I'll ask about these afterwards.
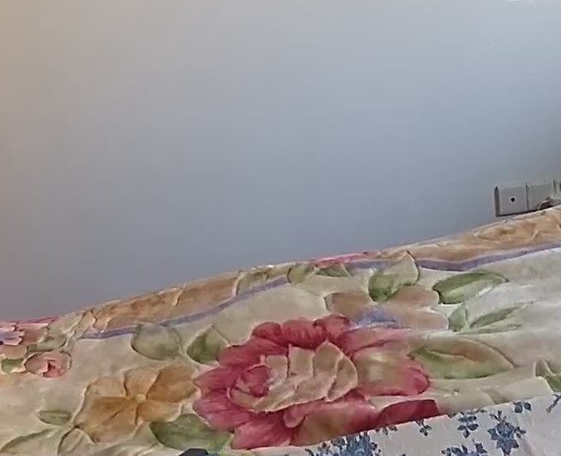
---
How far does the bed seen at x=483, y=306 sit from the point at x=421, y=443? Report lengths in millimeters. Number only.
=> 292
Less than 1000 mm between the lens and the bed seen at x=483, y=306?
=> yes
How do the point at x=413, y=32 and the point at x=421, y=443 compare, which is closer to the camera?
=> point at x=421, y=443
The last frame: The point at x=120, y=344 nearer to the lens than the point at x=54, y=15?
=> yes
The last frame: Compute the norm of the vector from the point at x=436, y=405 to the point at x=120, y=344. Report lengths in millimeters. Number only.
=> 460
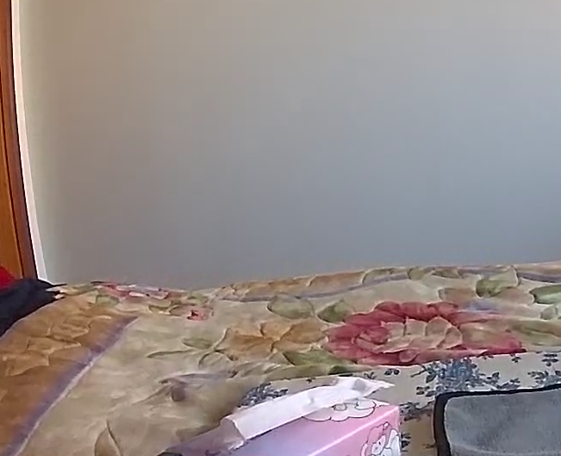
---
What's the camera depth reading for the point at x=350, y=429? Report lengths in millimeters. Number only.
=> 423
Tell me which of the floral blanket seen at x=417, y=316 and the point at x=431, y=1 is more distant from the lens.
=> point at x=431, y=1
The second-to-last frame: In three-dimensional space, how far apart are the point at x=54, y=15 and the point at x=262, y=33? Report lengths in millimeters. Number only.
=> 546
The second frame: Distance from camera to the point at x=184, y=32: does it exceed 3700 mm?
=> no
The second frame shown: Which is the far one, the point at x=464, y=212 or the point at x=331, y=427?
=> point at x=464, y=212
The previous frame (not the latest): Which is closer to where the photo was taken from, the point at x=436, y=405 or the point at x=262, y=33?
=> point at x=436, y=405
